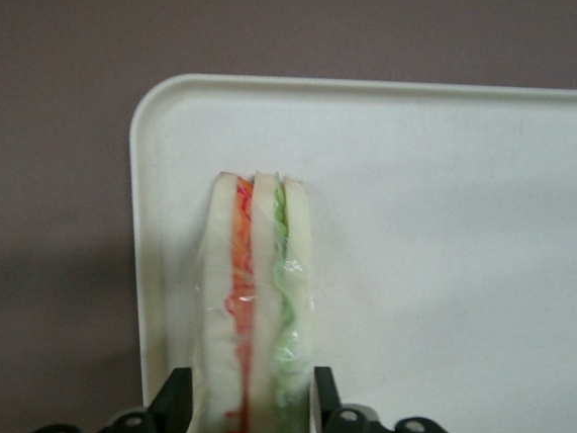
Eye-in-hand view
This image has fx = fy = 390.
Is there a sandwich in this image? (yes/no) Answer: yes
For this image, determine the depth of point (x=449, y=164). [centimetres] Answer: 24.5cm
